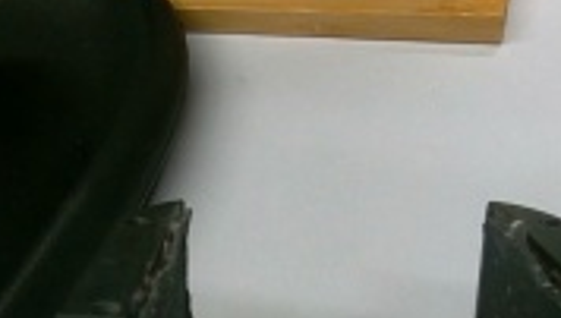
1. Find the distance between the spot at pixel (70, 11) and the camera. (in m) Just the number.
0.212
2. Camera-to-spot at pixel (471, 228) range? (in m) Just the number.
0.157
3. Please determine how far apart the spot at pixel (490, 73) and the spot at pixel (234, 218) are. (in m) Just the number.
0.080
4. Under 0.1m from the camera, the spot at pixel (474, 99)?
Nope.
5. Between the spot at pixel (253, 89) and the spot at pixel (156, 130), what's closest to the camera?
spot at pixel (156, 130)
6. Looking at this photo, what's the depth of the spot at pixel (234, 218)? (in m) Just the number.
0.172
